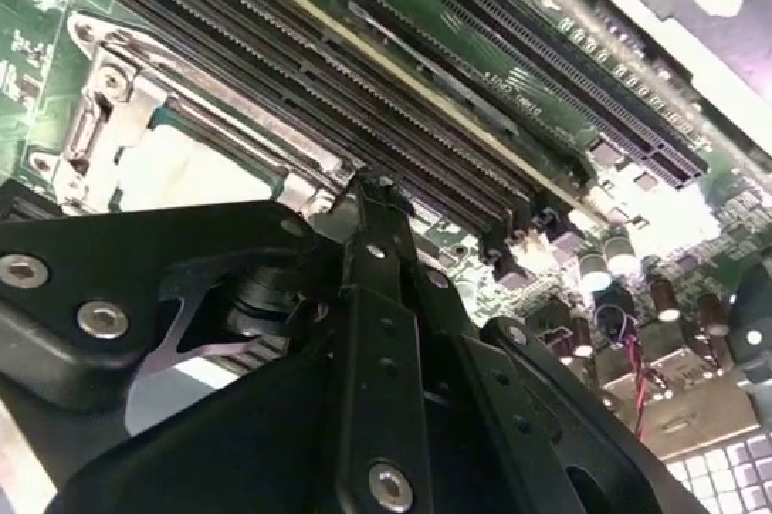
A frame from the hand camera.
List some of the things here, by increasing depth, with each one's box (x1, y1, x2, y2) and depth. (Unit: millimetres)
- silver metal bracket: [28, 11, 355, 216], 151 mm
- red wire: [627, 337, 647, 440], 164 mm

